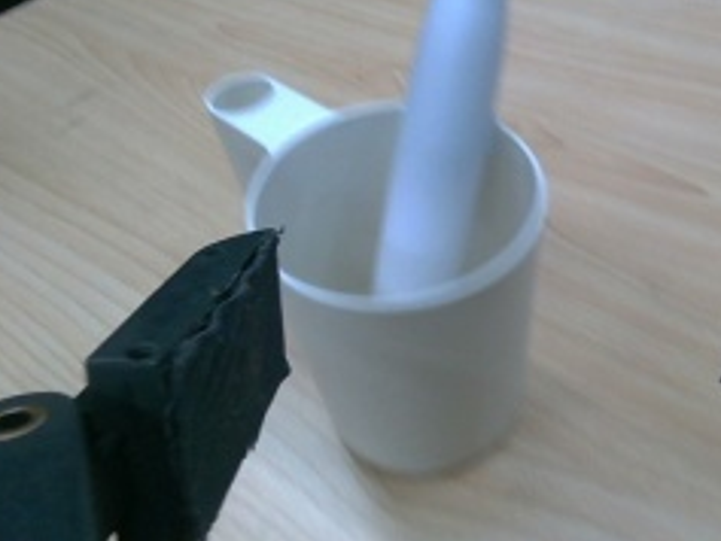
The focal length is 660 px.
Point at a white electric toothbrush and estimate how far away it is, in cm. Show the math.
Pixel: (451, 117)
Edge pixels: (412, 72), (498, 90)
Size in the image = sqrt((498 - 412)^2 + (90 - 72)^2) = 88 px
True size: about 2.3 cm
Depth = focal length * true size / size in the image = 660 * 2.3 / 88 = 17.2 cm
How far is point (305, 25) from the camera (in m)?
0.43
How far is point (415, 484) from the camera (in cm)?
21.5
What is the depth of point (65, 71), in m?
0.41
